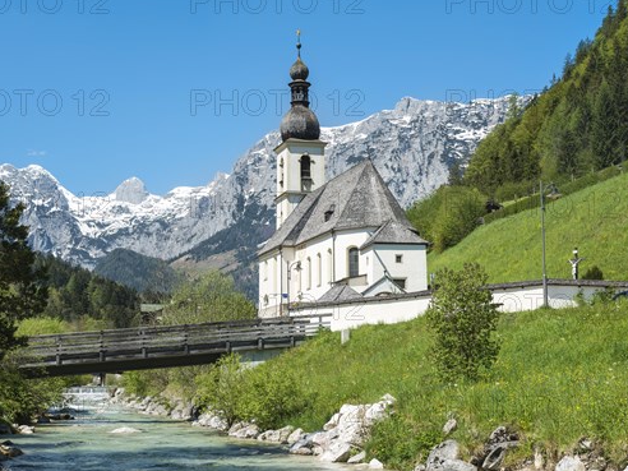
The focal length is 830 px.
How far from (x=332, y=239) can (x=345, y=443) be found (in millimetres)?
36306

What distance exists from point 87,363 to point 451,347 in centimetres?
2231

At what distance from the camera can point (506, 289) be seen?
37715 millimetres

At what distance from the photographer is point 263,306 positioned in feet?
259

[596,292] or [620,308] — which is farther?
[596,292]

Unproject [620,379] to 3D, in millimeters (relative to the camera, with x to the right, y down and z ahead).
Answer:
(7131, 3351, 19205)

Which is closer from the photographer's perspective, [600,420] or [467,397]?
[600,420]

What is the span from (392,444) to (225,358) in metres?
19.9

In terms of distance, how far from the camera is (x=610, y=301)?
1229 inches

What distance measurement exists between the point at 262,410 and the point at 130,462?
26.3 feet

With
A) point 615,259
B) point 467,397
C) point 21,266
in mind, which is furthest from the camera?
point 615,259

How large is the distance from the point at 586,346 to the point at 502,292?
480 inches

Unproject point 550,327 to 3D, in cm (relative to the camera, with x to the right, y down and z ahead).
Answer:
(856, 332, 2987)

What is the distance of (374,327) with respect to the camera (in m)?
43.0

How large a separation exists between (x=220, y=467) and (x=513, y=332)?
501 inches

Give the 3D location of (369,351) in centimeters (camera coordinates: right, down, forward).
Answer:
(263, 550, 3914)

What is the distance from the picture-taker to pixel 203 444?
32.9m

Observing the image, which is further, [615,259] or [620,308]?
[615,259]

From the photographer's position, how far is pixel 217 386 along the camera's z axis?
3916cm

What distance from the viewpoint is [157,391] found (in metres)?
65.1

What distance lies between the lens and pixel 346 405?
29991mm

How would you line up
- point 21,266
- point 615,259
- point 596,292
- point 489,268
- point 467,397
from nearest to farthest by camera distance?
point 467,397, point 21,266, point 596,292, point 615,259, point 489,268

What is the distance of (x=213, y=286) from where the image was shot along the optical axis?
7978 centimetres
